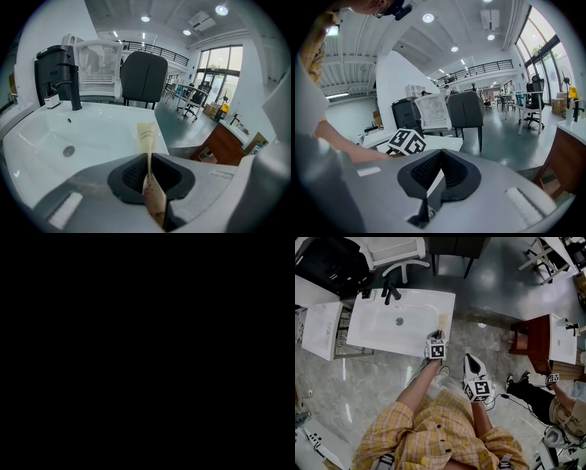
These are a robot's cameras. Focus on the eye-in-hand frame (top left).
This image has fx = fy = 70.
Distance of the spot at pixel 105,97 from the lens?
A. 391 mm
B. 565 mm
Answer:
B
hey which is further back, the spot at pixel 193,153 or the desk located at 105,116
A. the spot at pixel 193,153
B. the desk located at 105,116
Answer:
A
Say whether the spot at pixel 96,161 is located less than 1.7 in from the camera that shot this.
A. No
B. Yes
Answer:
A
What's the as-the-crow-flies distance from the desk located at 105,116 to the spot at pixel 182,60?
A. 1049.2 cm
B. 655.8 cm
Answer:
B
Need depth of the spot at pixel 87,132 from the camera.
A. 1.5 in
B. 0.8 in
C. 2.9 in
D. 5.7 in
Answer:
D
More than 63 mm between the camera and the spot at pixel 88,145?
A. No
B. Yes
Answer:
B
